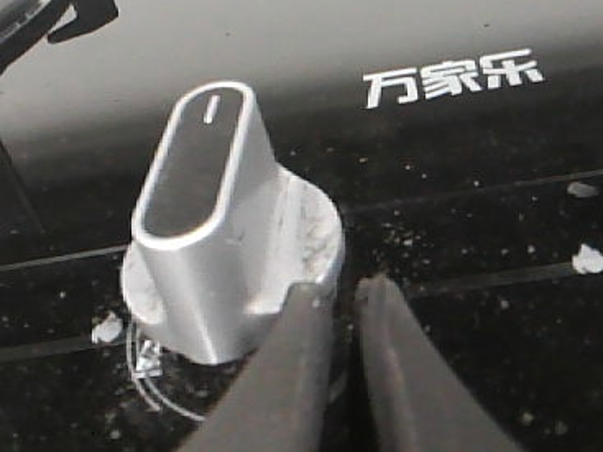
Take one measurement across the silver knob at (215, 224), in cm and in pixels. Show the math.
Physical size ≈ 3.9 cm
Edges: (123, 290), (288, 173)
Size in the image = √((288 − 123)² + (290 − 173)²) = 202 px
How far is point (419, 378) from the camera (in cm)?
7.8
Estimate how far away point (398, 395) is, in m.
0.07
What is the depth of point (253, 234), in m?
0.14
